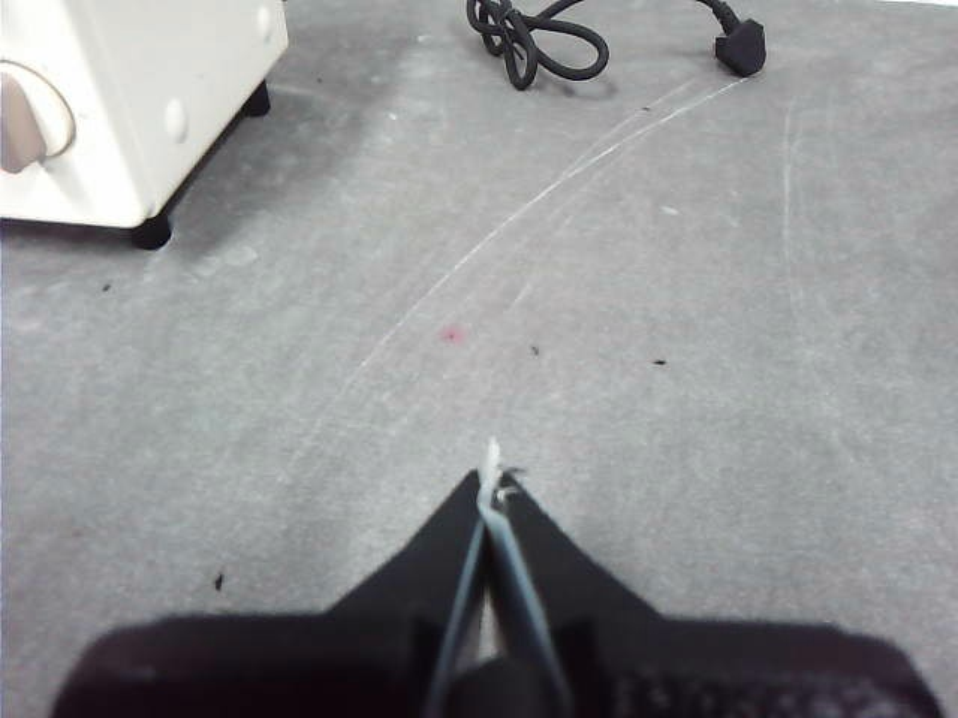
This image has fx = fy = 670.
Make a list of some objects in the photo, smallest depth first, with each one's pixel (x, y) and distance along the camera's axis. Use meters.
white toaster oven: [107, 106]; 0.251 m
black power cord: [505, 32]; 0.460 m

